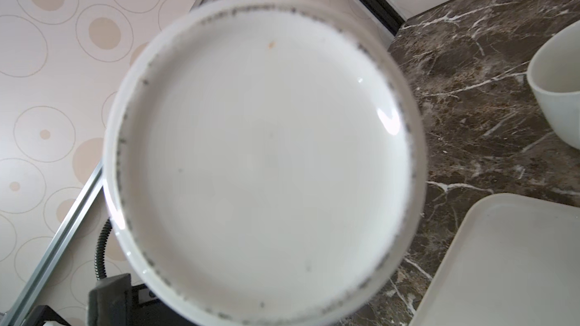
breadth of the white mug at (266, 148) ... 7.3 cm
